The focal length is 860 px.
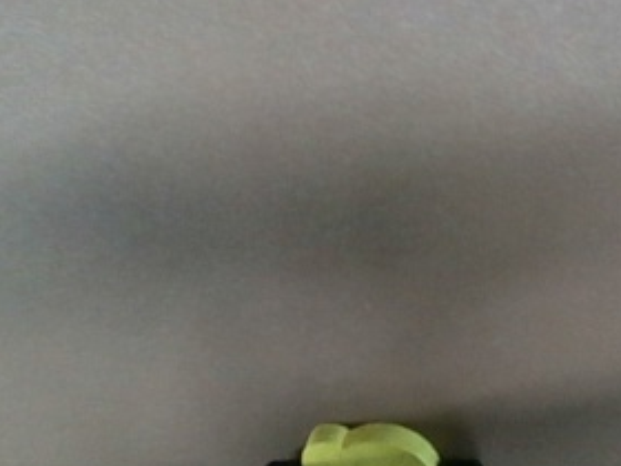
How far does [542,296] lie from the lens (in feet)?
0.468

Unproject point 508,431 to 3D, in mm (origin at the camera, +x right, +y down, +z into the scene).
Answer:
(35, 35, 150)

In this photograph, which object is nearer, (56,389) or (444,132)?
(444,132)

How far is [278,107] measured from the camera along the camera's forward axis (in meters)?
0.145

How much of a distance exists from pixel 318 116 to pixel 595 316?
57mm

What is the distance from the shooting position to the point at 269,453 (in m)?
0.162

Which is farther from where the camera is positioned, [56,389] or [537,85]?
[56,389]

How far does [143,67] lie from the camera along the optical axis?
149 millimetres

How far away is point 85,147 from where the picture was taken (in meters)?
0.155

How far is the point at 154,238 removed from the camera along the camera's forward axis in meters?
0.156

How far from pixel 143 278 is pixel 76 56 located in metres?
0.040

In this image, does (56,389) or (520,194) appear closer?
(520,194)

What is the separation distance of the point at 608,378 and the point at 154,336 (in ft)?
0.265

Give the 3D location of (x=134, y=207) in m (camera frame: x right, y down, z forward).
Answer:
(-0.030, -0.005, 0.156)

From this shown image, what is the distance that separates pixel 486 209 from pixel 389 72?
0.028 m

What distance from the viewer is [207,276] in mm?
156

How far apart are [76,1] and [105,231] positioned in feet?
0.131

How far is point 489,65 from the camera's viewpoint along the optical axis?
5.33 inches

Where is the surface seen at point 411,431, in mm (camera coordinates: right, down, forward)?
(18, 35, 153)

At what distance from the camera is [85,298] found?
162 millimetres

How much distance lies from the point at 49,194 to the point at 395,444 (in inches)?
2.95
